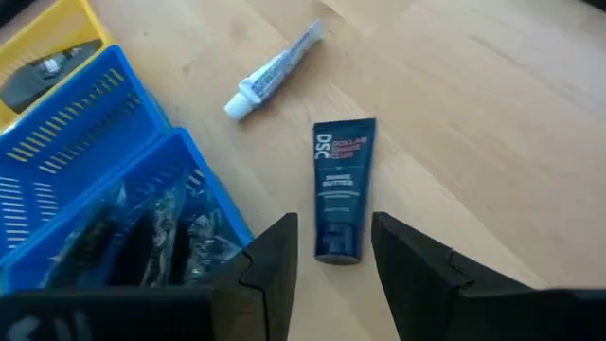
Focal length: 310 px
Which side would I find the dark navy tube at 342,188 on relative to my fingers, left or right? Tell me briefly.

The answer is right.

On which side, left or right, of the fingers is the white tube at 275,69? Tell me briefly.

Going by the photo, left.

how far in front of the tool tip is the dark navy tube at 342,188, along the approach
I need it in centimeters. Tell me briefly.

About 7.7 cm.

Along the gripper's axis, how far is the white tube at 275,69 ahead of the jaws? I need it in centimeters. Tell me briefly.

About 14.9 cm along the axis.

